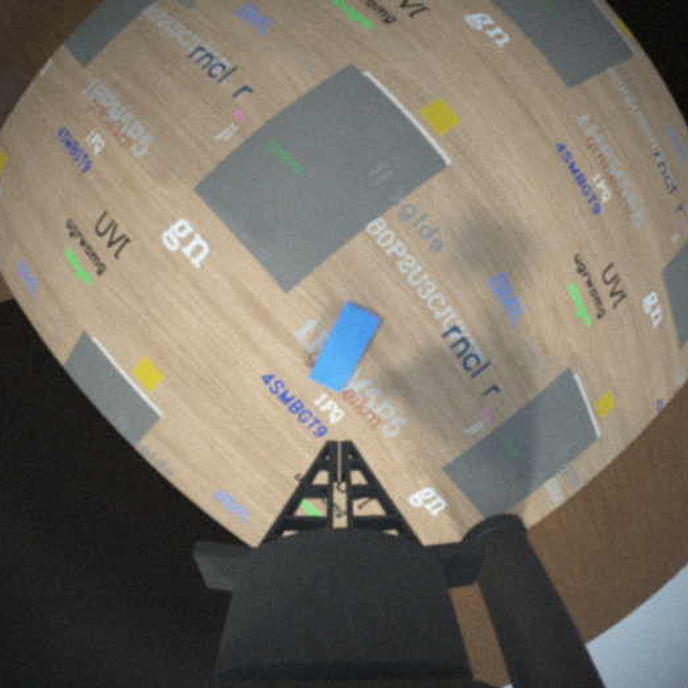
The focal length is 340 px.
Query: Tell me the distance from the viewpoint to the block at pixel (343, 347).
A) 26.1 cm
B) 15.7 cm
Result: A
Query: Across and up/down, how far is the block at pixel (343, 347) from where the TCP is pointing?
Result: Right by 0.4 cm and up by 1.5 cm
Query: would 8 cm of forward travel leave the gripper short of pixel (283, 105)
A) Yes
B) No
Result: A
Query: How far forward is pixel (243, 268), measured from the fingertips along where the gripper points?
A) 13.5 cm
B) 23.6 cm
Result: A
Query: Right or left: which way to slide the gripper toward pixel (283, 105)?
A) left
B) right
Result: A
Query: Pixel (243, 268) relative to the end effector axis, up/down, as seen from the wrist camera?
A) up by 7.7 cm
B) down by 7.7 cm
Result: A
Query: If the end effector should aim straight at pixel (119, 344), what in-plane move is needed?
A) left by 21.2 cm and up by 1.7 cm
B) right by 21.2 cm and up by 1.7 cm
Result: A
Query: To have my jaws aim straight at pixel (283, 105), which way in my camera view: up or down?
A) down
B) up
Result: B
